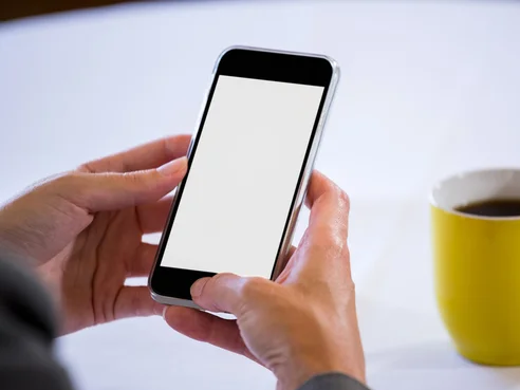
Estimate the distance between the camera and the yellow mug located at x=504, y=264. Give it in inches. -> 27 in
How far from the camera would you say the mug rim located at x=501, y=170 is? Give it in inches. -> 28 in
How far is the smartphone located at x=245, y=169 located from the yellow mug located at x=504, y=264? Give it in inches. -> 6 in
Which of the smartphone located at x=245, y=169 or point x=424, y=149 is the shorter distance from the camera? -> the smartphone located at x=245, y=169
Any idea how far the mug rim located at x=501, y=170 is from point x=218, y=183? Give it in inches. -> 6 in
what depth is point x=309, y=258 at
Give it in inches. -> 24 in
